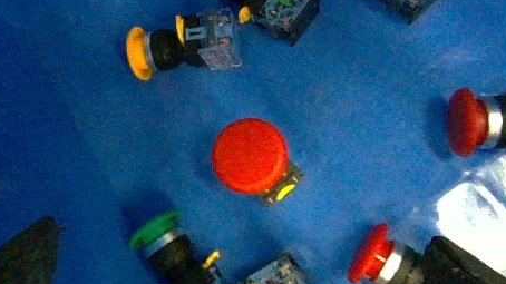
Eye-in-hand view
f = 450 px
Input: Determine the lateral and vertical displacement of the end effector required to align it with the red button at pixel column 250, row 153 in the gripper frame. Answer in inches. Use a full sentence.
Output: The sideways and vertical offset from the gripper's axis to the red button at pixel column 250, row 153 is 0.6 in right and 1.6 in down.
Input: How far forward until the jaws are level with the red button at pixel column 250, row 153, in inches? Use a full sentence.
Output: Along the gripper's pointing direction, the red button at pixel column 250, row 153 lies ahead of the fingertips by 4.1 in.
